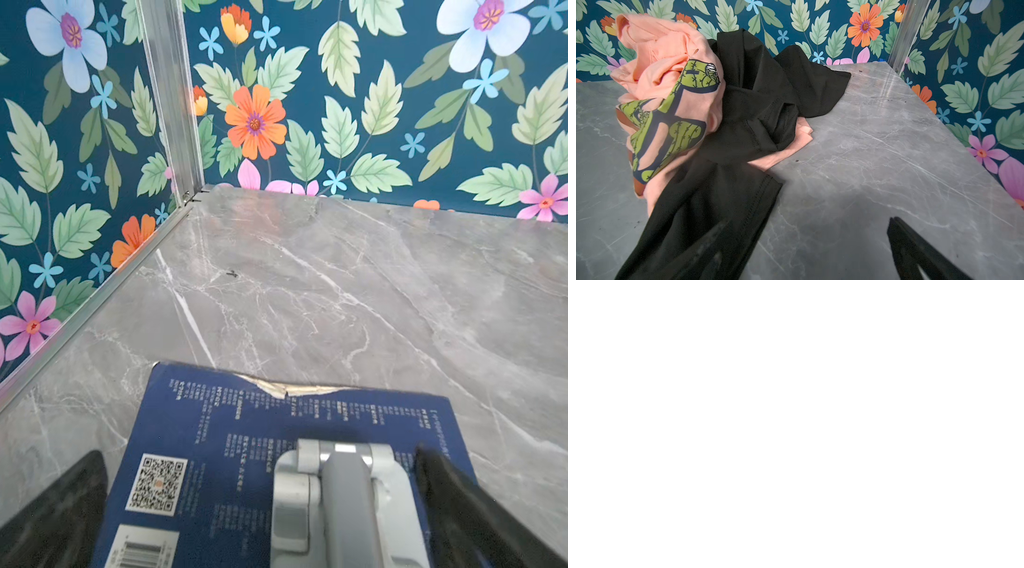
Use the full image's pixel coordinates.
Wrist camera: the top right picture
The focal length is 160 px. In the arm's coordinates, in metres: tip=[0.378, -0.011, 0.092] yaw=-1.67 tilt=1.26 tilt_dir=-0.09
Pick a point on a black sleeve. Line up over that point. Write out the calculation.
Black sleeve: pixel (711, 218)
Going straight down, the gripper lands at: (810, 253)
Error right in the image ≈ -0.098 m
Error up in the image ≈ 0.024 m
Image right, in the arm's axes = (cos(yaw), sin(yaw)) = (cos(-1.67), sin(-1.67)) = (-0.099, -0.995)
Image up, in the arm's axes = (-sin(yaw), cos(yaw)) = (0.995, -0.099)
Move = error right · image right + error up · image up = -0.098 · (-0.099, -0.995) + 0.024 · (0.995, -0.099) = (0.034, 0.095) m
Target = tip + move = (0.378, -0.011) + (0.034, 0.095) = (0.412, 0.084) m
Distance to move = √(0.034² + 0.095²) = 0.101 m
Lined up already (within 0.02 m)? 0.101 ≥ 0.02, so no
